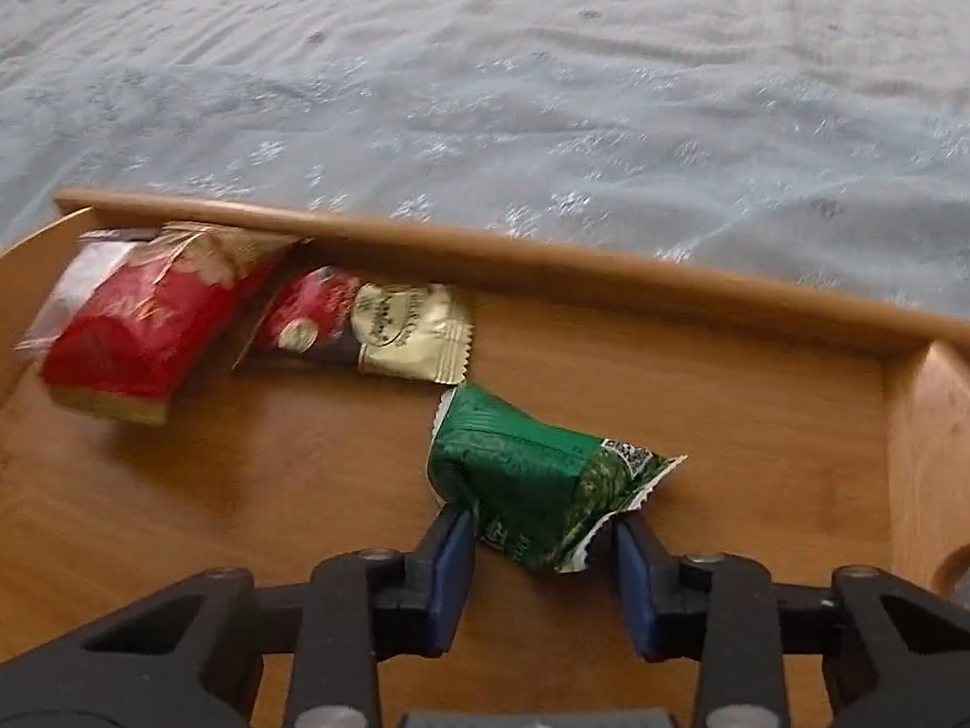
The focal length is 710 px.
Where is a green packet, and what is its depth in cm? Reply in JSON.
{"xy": [539, 489], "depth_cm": 13.5}
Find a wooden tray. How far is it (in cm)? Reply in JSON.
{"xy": [839, 429], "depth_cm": 19.3}
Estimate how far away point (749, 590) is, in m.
0.084
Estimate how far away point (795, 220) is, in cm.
25.6
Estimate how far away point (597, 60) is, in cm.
34.8
